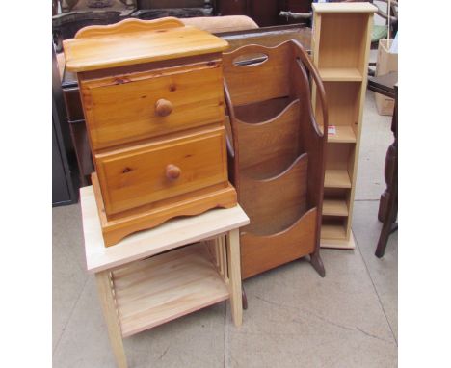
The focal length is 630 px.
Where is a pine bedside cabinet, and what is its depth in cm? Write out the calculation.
Position in the image: (152, 121)
Edges: (137, 19), (164, 220)
Span in the image = √((164 − 137)² + (220 − 19)²) = 203 px
Actual span ≈ 59.9 cm
Distance = focal length × actual span ÷ span in the image = 630 × 59.9 ÷ 203 = 185.9 cm
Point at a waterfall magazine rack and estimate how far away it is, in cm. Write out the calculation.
Position in the image: (275, 154)
Edges: (269, 48), (282, 262)
Span in the image = √((282 − 269)² + (262 − 48)²) = 214 px
Actual span ≈ 78.1 cm
Distance = focal length × actual span ÷ span in the image = 630 × 78.1 ÷ 214 = 229.9 cm
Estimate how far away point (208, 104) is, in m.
1.884
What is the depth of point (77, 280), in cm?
252.0
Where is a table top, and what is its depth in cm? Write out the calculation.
Position in the image: (151, 236)
Edges: (86, 242), (248, 223)
Span in the image = √((248 − 86)² + (242 − 223)²) = 163 px
Actual span ≈ 50.8 cm
Distance = focal length × actual span ÷ span in the image = 630 × 50.8 ÷ 163 = 196.3 cm
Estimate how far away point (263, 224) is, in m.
2.349
